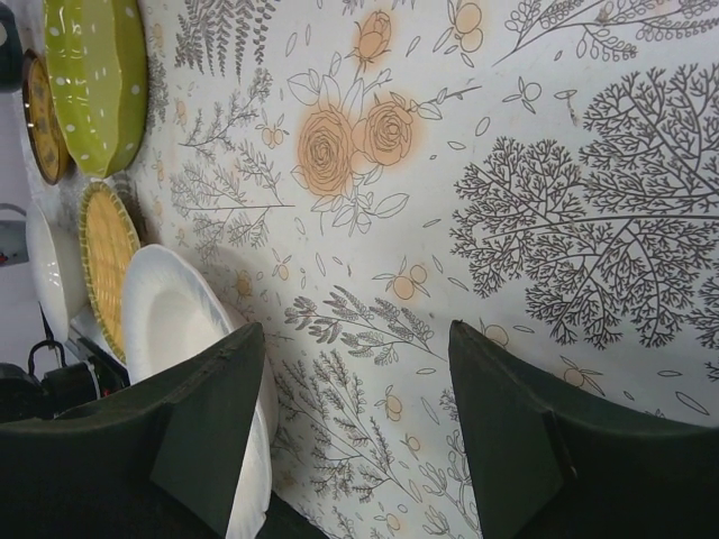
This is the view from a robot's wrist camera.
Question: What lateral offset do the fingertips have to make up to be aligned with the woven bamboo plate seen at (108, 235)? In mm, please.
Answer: 250 millimetres left

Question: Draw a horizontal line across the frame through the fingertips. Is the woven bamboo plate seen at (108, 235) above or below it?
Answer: above

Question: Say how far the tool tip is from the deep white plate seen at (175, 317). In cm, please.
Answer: ~22.7 centimetres

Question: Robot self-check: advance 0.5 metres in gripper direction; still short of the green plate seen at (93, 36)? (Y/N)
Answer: N

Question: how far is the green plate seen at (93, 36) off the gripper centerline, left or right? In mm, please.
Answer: 230 millimetres left

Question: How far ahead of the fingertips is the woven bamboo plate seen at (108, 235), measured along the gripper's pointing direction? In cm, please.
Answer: ~22.8 centimetres

